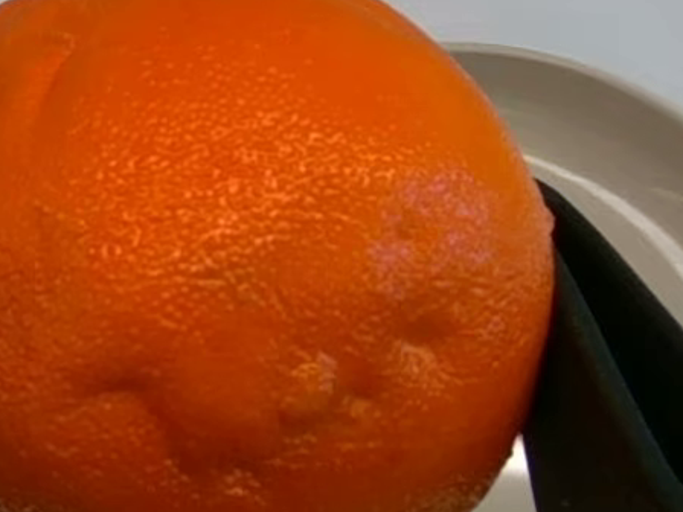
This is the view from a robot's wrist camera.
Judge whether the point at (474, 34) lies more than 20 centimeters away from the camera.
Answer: yes
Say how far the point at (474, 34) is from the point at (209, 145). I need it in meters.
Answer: ~0.292 meters
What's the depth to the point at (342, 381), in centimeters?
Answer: Roughly 8.5 centimeters.
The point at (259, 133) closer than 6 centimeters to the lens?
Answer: no
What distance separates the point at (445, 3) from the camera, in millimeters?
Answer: Approximately 364 millimeters.
